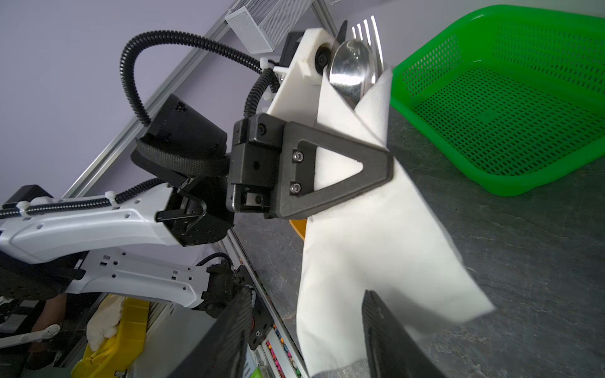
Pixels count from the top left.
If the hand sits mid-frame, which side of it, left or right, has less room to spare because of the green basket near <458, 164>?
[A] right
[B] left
[A]
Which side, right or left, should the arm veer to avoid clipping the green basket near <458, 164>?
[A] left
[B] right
[A]
